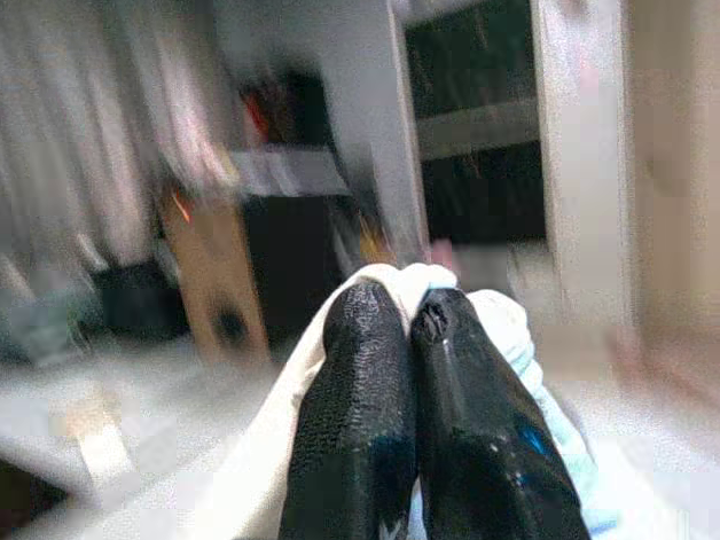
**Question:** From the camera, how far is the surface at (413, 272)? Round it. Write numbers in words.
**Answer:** Four inches

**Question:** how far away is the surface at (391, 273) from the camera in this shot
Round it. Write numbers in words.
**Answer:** Four inches

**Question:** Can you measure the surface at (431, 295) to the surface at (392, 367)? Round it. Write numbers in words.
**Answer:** One inch

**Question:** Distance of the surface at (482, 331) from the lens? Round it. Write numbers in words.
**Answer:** Three inches

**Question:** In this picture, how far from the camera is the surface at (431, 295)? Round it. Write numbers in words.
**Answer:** Three inches

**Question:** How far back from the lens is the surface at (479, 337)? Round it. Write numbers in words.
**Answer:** Three inches

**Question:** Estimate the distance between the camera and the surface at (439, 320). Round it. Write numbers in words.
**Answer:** Three inches

